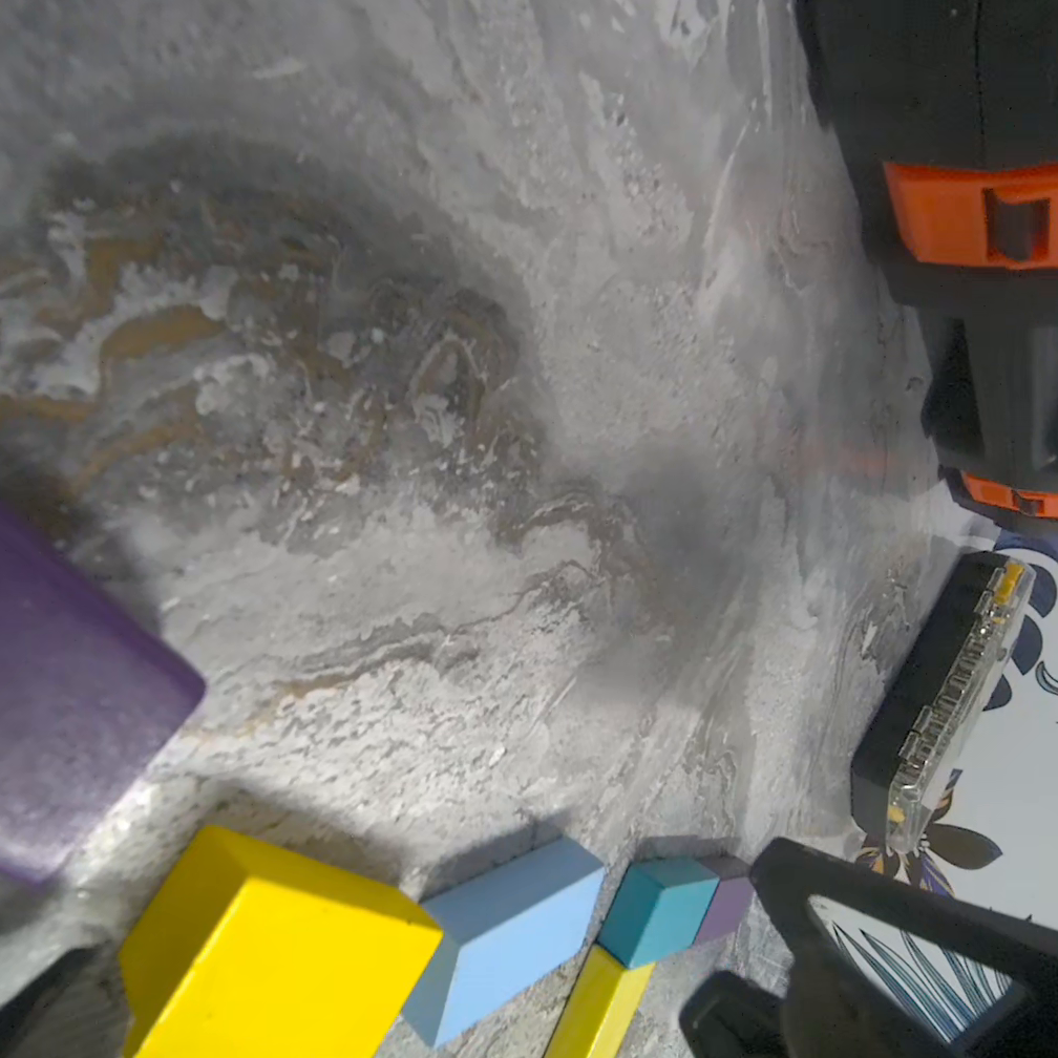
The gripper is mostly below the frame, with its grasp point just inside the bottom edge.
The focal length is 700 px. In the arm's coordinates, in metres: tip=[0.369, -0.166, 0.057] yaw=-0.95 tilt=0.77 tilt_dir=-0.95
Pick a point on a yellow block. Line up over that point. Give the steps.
Yellow block: pixel (275, 955)
Going straight down, the gripper lands at: (273, 811)
Offset right in the picture ≈ -0.011 m
Offset up in the picture ≈ -0.013 m
Picture right, in the arm's axes = (cos(yaw), sin(yaw)) = (cos(-0.95), sin(-0.95)) = (0.582, -0.813)
Picture up, in the arm's axes = (-sin(yaw), cos(yaw)) = (0.813, 0.582)
Move = offset right × picture right + offset up × picture up = -0.011 × (0.582, -0.813) + (-0.013) × (0.813, 0.582) = (-0.017, 0.001) m
New position = tip + move = (0.369, -0.166) + (-0.017, 0.001) = (0.352, -0.165) m
Distance to move = √((-0.017)² + 0.001²) = 0.017 m
Lined up before moving (within 0.02 m)? 0.017 < 0.02, so yes
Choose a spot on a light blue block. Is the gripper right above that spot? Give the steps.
Light blue block: pixel (513, 921)
Going straight down, the gripper lands at: (273, 811)
Offset right in the picture ≈ 0.049 m
Offset up in the picture ≈ -0.055 m
Picture right, in the arm's axes = (cos(yaw), sin(yaw)) = (cos(-0.95), sin(-0.95)) = (0.582, -0.813)
Picture up, in the arm's axes = (-sin(yaw), cos(yaw)) = (0.813, 0.582)
Move = offset right × picture right + offset up × picture up = 0.049 × (0.582, -0.813) + (-0.055) × (0.813, 0.582) = (-0.016, -0.072) m
New position = tip + move = (0.369, -0.166) + (-0.016, -0.072) = (0.353, -0.238) m
Distance to move = √((-0.016)² + (-0.072)²) = 0.074 m
Lined up (within 0.02 m)? 0.074 ≥ 0.02, so no
